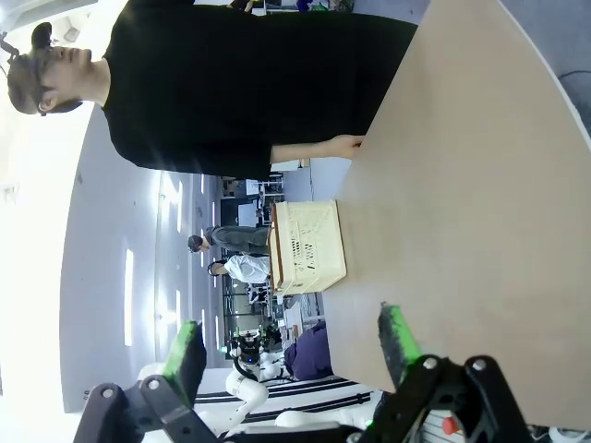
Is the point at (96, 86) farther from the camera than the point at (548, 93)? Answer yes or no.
Yes
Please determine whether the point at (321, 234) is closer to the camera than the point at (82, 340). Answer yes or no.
Yes
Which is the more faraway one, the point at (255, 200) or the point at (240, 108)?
The point at (255, 200)
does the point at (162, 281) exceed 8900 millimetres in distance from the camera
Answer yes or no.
No
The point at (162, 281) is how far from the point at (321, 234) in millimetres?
Approx. 4190 millimetres
